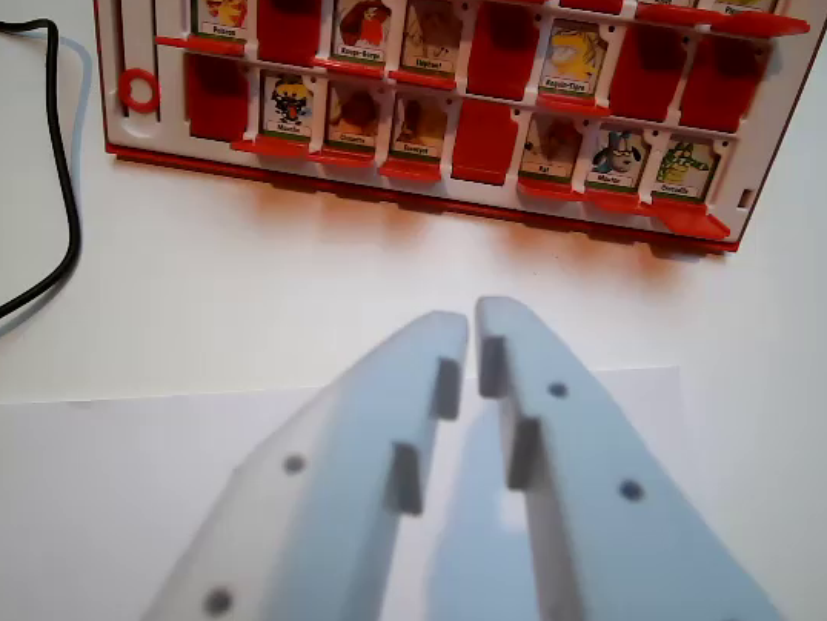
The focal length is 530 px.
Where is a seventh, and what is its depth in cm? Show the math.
Position in the image: (618, 159)
Endpoints: (611, 190), (626, 131)
Apparent span = √((626 - 611)² + (190 - 131)²) = 61 px
Physical span ≈ 2.8 cm
Distance from the camera = focal length · physical span / apparent span = 530 · 2.8 / 61 = 24.3 cm
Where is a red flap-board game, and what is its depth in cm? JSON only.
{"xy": [149, 140], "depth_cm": 26.2}
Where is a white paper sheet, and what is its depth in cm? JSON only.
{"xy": [103, 494], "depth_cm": 20.9}
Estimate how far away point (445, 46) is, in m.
0.231
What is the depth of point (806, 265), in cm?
26.0
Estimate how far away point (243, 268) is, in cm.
25.0
